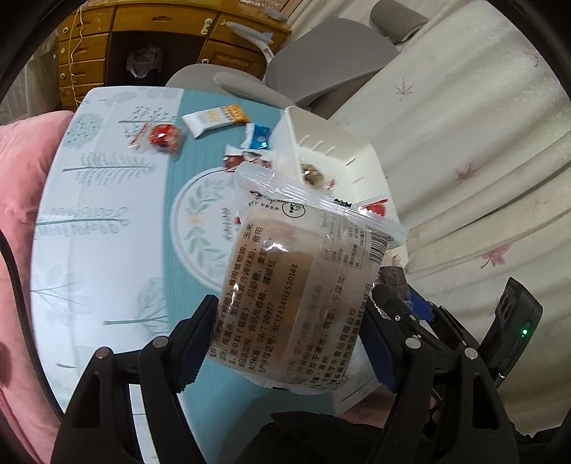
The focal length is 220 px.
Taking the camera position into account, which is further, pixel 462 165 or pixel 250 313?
pixel 462 165

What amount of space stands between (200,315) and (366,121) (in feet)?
1.974

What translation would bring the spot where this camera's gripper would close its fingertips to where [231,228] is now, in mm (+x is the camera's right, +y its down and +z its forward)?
(-77, -55, 183)

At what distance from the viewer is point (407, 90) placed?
0.370 m

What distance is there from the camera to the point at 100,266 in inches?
7.86

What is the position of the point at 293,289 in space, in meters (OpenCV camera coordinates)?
(0.004, 0.021, 0.097)

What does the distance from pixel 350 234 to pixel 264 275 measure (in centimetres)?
4.5

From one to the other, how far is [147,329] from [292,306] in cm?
21.7

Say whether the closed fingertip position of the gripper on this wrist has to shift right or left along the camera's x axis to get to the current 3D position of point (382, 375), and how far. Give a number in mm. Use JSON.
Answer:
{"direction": "right", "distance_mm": 39}

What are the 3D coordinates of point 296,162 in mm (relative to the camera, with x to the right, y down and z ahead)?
(17, -116, 303)

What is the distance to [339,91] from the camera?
52.3cm

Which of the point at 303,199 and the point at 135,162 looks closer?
the point at 303,199

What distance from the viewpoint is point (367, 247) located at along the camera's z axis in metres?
0.101

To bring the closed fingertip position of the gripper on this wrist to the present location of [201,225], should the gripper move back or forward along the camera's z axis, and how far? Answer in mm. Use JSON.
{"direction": "forward", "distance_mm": 160}

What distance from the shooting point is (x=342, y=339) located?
9.6cm

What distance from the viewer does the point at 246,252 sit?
10.0cm

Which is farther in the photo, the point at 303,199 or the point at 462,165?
the point at 462,165

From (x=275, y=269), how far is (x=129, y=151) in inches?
12.65

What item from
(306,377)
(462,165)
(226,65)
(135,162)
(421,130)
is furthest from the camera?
(226,65)

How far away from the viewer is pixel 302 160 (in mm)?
442

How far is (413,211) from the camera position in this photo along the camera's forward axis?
0.433 meters

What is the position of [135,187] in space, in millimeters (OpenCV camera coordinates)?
(-209, -77, 251)

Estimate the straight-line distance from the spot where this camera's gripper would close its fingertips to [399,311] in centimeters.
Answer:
10.3

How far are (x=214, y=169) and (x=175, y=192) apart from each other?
0.078m

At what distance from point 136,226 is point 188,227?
7.4 centimetres

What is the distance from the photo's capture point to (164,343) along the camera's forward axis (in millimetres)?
69

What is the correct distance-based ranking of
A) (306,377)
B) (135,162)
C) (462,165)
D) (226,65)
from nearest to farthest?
(306,377), (135,162), (462,165), (226,65)
